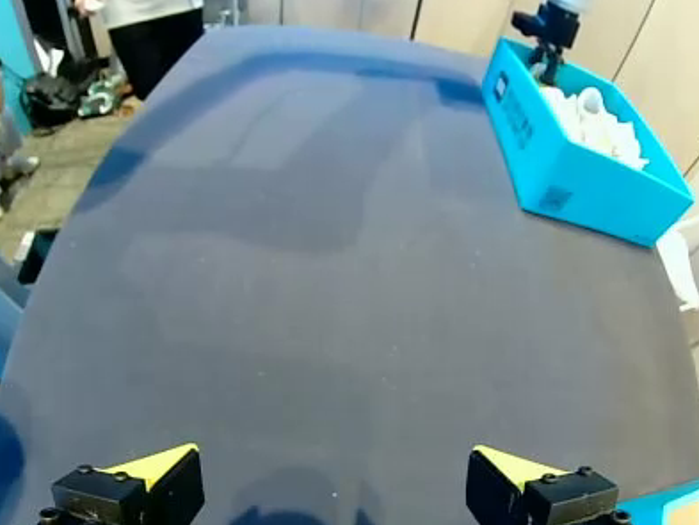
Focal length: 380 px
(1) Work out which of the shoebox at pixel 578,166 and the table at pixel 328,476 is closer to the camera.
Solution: the table
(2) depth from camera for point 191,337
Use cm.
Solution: 34.6 centimetres
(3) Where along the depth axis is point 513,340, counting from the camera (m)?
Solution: 0.386 metres
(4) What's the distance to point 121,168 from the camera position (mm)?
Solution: 478 millimetres
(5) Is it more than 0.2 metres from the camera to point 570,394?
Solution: yes
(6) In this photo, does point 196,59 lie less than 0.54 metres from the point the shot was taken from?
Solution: no
